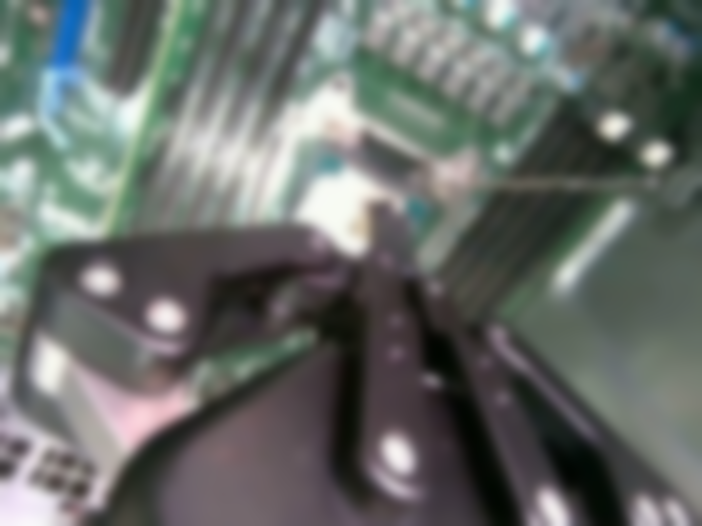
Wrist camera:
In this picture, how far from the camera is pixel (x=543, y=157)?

approximately 0.171 meters

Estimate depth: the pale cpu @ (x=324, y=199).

approximately 0.171 meters

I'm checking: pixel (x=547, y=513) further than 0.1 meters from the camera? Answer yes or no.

no

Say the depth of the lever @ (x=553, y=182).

approximately 0.135 meters

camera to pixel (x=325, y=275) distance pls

approximately 0.114 meters

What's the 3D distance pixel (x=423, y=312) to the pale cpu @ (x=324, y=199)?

approximately 0.073 meters

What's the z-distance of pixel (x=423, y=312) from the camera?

approximately 0.115 meters

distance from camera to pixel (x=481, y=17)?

approximately 0.146 meters

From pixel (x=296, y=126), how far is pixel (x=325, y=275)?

approximately 0.074 meters

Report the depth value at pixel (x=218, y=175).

approximately 0.171 meters

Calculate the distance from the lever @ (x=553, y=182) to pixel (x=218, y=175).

approximately 0.116 meters

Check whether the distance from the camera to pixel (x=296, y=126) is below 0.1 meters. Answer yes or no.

no

